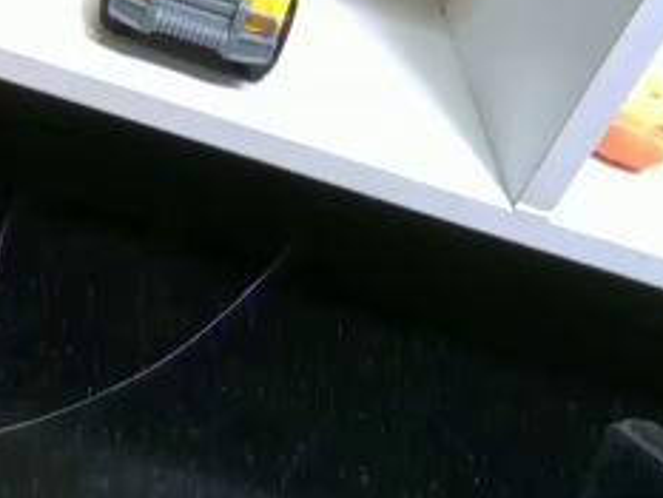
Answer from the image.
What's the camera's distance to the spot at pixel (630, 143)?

37.7 centimetres

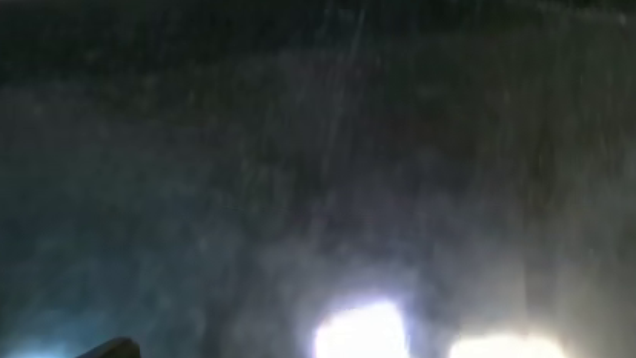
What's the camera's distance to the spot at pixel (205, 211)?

33.8 centimetres

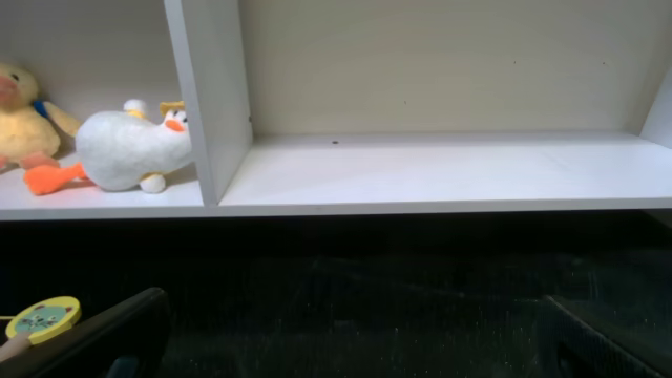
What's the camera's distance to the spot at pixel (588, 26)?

43.8 centimetres

